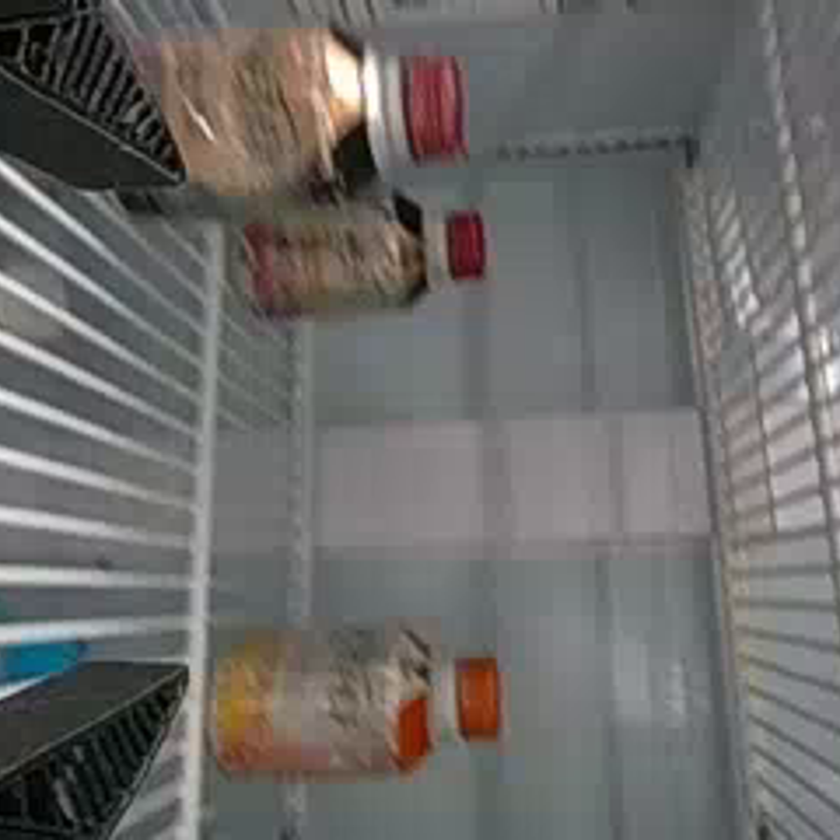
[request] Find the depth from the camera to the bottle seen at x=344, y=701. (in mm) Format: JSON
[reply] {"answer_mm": 325}
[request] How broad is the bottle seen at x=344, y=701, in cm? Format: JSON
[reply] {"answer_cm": 6.2}
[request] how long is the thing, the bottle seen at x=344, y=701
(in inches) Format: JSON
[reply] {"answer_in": 5.0}
